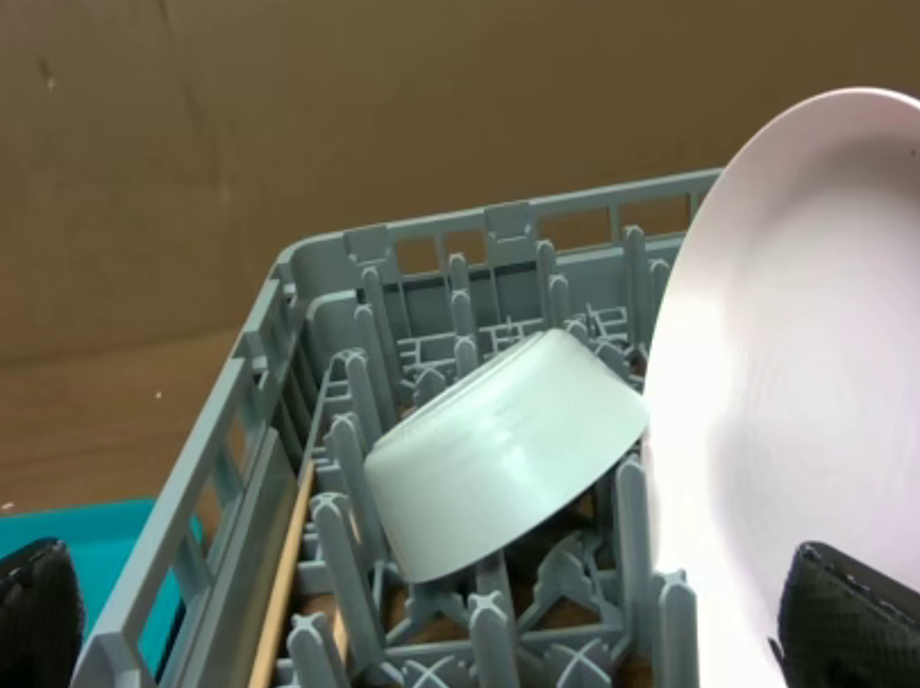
1. Compared with the jaws, is the small white bowl at column 496, row 452 on the left or the right?
Easy: right.
2. Compared with the jaws, is the plate at column 875, row 368 on the left or the right?
Easy: right.
3. Still short of the plate at column 875, row 368 after the jaws advance 5.8 cm straight ahead? Answer yes or no.
Yes.
4. Please estimate how far the small white bowl at column 496, row 452 lies ahead of the gripper tips along its pointing axis. Roughly is fine.
It's 13 cm.
